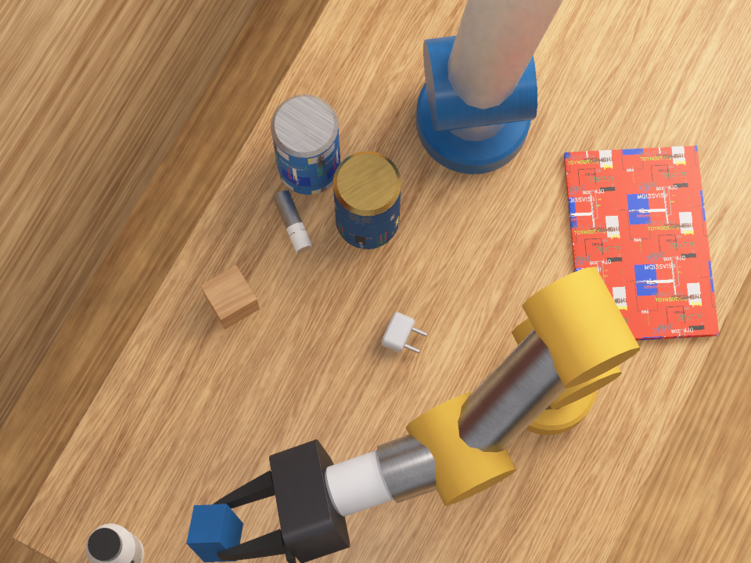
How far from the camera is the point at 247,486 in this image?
143.3 cm

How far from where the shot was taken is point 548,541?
1.529 metres

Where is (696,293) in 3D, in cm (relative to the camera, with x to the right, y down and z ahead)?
(32.8, 1.2, 158.6)

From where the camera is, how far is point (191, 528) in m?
1.410

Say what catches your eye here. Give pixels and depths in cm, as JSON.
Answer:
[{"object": "charger", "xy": [400, 333], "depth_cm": 156.3}, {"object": "can", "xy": [367, 199], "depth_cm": 149.3}]

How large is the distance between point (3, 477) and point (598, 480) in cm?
105.7

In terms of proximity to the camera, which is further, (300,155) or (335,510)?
(300,155)

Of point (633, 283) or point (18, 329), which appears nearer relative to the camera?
point (633, 283)

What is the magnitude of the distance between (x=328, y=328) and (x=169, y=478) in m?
0.219

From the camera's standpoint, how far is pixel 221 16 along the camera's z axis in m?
2.326

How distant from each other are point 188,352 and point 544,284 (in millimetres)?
371

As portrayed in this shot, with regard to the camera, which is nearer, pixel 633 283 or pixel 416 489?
pixel 416 489

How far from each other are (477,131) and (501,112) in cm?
7.1

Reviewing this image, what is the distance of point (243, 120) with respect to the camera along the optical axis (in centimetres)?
241.7

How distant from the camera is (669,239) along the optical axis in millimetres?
1601

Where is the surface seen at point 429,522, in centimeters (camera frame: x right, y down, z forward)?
(5.4, 23.8, 153.3)

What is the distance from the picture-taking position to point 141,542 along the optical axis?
152.8 cm

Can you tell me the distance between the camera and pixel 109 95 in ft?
6.697
